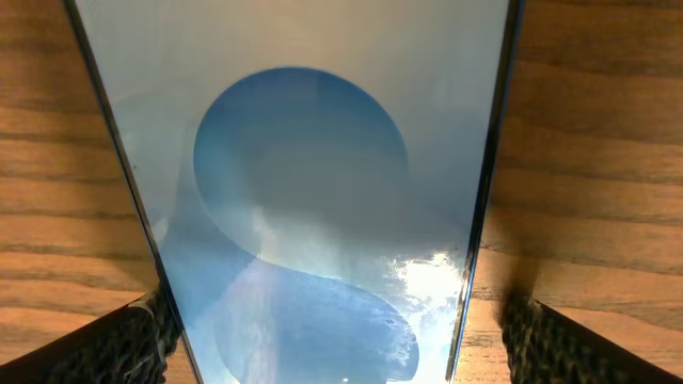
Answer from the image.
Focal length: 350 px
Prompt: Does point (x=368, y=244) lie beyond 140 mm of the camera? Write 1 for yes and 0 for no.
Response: 0

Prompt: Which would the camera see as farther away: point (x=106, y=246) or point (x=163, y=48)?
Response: point (x=106, y=246)

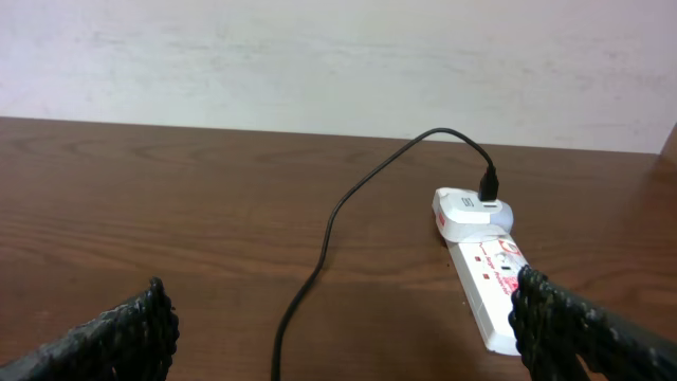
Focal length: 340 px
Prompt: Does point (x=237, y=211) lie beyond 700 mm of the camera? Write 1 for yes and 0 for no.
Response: 0

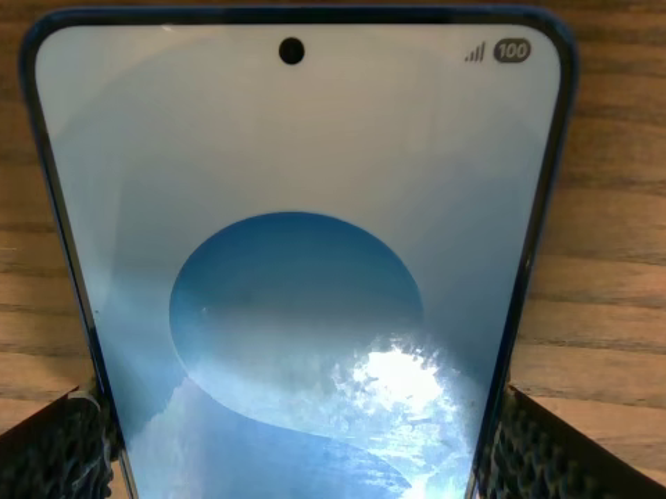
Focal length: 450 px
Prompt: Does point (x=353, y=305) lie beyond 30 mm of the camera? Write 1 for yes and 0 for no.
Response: 1

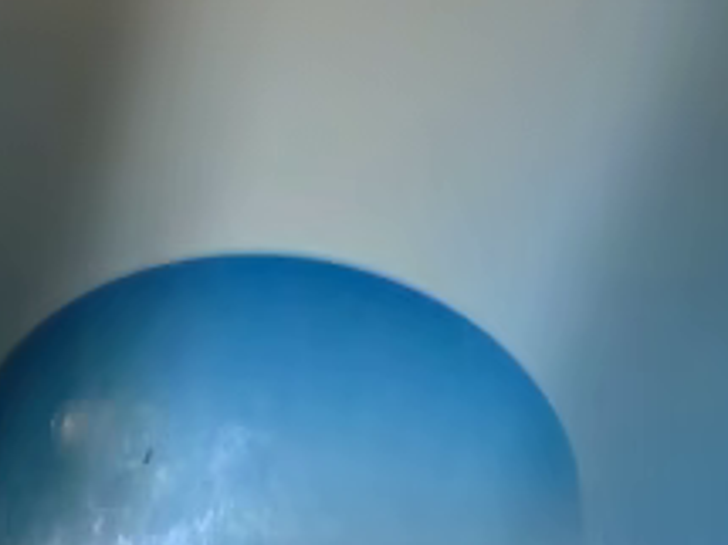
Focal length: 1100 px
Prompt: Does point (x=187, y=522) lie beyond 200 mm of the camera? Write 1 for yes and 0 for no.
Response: 0

